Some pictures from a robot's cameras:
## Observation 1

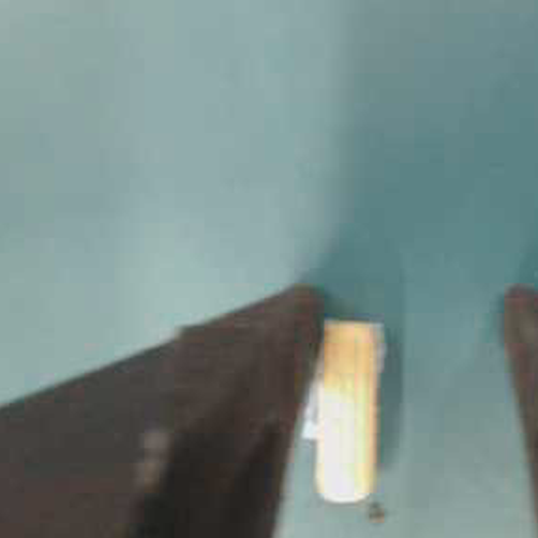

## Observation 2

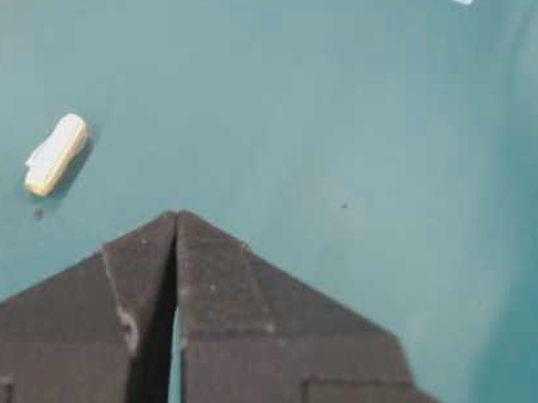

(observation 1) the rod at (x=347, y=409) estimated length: 2.3 cm
